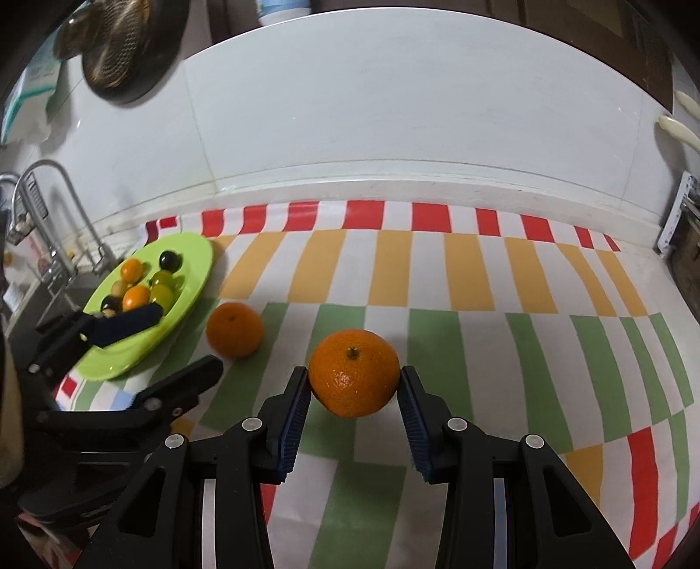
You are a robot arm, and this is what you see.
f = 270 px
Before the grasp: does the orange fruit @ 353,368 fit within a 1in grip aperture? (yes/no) No.
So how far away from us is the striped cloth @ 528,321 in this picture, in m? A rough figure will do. About 0.18m.
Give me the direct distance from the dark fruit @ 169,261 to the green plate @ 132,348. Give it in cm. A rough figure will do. About 11cm.
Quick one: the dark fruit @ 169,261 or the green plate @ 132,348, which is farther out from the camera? The dark fruit.
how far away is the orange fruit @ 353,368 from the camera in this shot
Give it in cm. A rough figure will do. About 10cm.
